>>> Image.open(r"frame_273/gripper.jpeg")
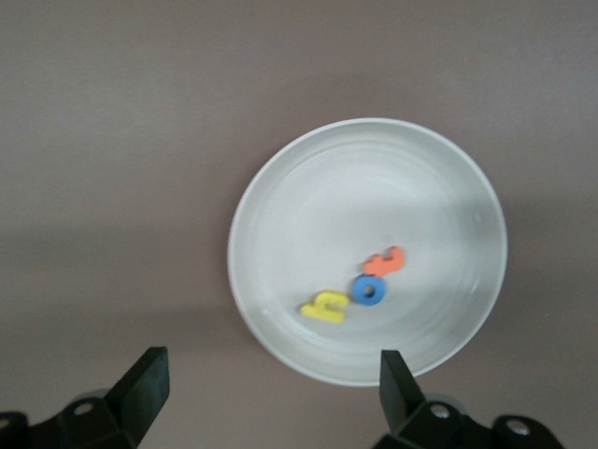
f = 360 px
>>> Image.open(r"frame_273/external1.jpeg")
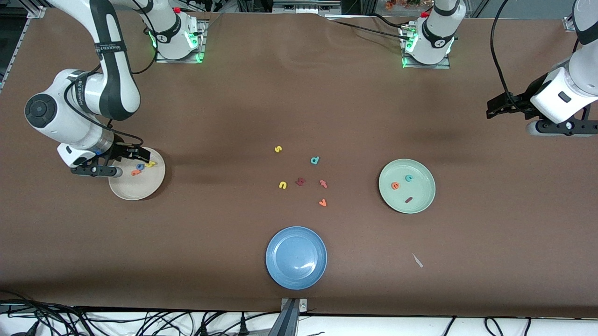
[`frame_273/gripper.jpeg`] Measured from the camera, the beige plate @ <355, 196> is 271 millimeters away.
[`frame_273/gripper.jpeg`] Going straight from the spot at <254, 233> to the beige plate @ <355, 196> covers 80 millimeters.
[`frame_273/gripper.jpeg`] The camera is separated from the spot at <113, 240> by 285 millimeters.
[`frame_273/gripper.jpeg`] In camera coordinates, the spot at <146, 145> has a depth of 271 millimeters.
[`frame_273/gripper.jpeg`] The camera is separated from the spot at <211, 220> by 281 millimeters.
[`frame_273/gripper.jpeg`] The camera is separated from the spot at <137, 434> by 121 millimeters.
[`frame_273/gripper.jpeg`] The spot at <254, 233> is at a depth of 269 millimeters.
